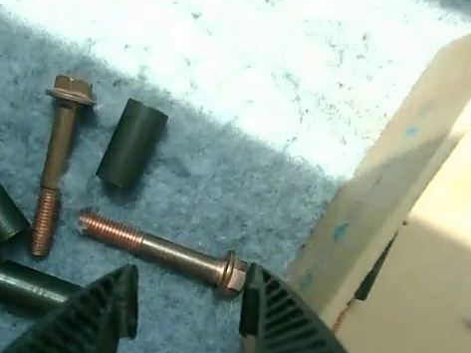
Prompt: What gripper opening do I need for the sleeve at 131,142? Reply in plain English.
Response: I'd put it at 17 millimeters.

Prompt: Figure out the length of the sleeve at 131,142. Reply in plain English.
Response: It's about 34 millimeters long.

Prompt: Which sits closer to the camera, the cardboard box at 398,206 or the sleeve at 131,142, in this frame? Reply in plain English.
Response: Looks like the cardboard box.

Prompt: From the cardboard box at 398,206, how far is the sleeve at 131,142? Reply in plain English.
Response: Just about 97 millimeters.

